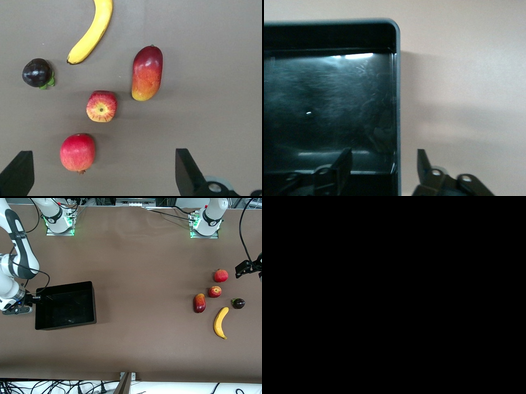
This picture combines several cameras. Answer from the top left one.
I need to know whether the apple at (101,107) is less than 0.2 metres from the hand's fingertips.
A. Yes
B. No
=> B. No
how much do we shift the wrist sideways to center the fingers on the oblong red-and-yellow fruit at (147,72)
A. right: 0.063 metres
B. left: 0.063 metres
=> A. right: 0.063 metres
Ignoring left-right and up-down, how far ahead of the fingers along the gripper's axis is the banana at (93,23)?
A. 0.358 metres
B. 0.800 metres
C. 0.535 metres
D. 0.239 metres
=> A. 0.358 metres
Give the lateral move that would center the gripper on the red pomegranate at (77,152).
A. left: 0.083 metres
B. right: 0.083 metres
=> A. left: 0.083 metres
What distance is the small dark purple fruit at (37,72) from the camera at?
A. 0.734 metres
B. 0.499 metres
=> B. 0.499 metres
